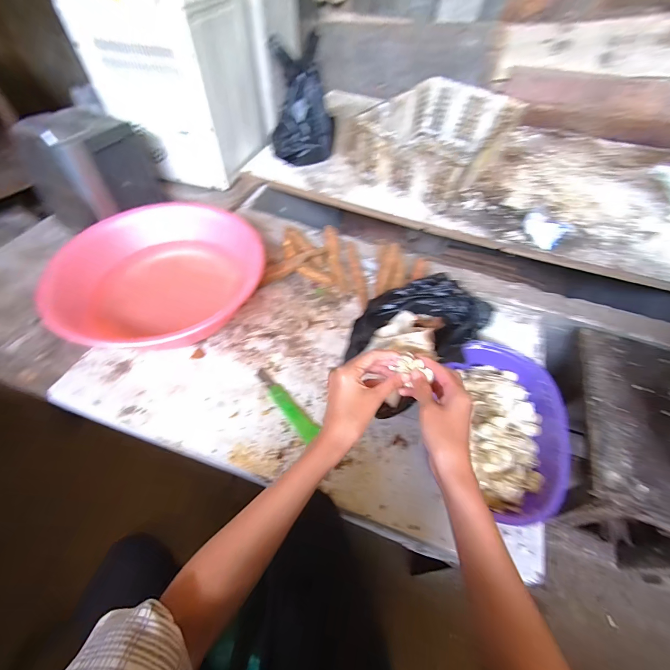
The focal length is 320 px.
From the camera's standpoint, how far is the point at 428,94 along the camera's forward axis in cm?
111.3

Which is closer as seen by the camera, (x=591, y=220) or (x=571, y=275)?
(x=591, y=220)

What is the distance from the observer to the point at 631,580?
89.5cm

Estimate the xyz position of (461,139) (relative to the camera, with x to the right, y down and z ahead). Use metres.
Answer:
(0.445, -0.687, 1.132)

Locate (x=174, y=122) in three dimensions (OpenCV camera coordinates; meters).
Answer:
(-0.427, -0.564, 0.855)

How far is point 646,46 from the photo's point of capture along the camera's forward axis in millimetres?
1030

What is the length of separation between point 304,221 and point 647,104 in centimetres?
129.8

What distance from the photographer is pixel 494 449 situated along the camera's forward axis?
49.6cm

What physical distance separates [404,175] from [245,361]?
68.2cm

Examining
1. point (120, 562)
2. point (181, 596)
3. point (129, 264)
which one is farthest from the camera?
point (129, 264)

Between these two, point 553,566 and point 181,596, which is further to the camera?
point 553,566

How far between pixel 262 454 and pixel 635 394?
0.70 m

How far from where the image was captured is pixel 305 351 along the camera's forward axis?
67.9cm

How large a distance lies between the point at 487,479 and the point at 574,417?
1.185 feet

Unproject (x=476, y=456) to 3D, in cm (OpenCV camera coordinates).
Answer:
(21.8, 18.7, 49.4)

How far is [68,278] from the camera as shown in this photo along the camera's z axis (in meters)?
0.66

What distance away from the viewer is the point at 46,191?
0.79m

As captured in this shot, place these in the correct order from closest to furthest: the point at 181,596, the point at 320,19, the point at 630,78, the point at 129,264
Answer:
the point at 181,596 < the point at 129,264 < the point at 630,78 < the point at 320,19

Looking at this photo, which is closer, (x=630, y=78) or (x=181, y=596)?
(x=181, y=596)

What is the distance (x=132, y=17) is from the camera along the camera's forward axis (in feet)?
2.25

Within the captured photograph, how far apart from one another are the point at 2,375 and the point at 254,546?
70.0 centimetres

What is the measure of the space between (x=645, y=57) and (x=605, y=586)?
165.9 cm

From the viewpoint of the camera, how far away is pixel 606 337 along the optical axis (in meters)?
0.69
